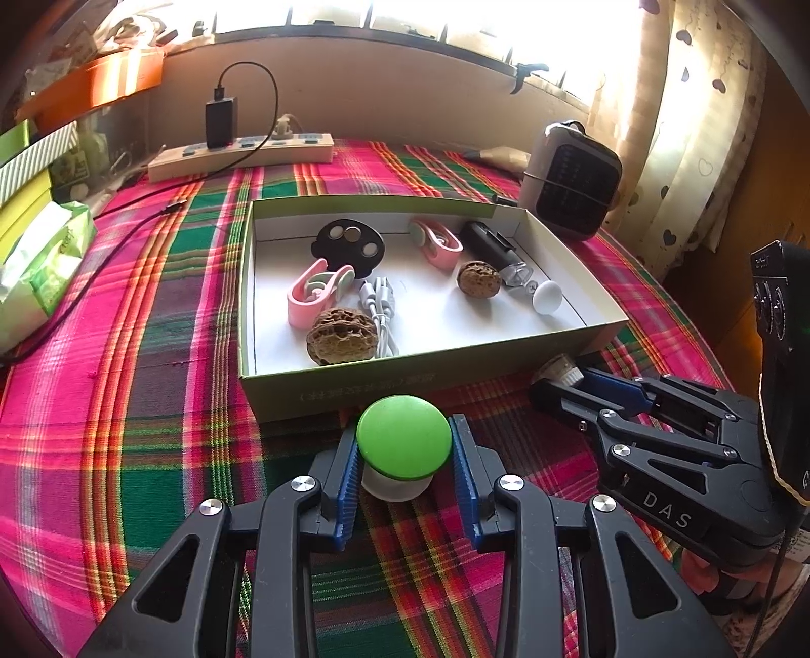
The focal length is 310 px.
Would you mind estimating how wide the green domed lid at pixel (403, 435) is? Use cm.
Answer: ~3.2 cm.
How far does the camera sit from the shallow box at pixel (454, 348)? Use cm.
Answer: ~12.6 cm.
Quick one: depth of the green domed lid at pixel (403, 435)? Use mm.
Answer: ~103 mm.
